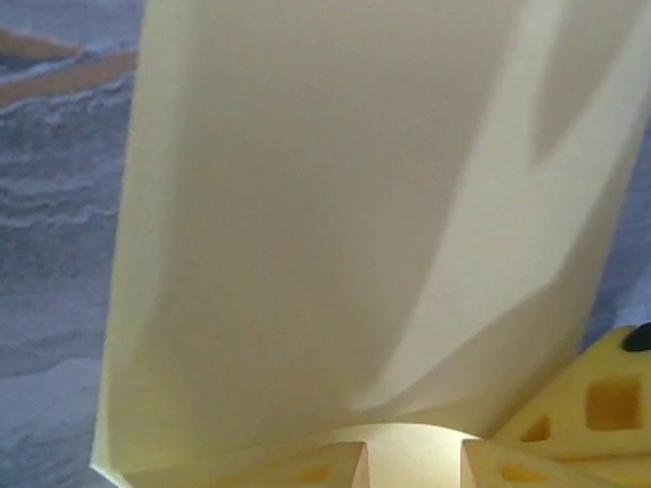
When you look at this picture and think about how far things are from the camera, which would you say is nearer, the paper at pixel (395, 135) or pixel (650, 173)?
the paper at pixel (395, 135)
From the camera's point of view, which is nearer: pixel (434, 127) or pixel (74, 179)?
pixel (74, 179)
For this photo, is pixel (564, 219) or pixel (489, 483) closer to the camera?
pixel (489, 483)
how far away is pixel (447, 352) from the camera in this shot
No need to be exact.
107 mm
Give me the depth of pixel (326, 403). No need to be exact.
93 mm
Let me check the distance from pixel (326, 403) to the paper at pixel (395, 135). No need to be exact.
39 mm
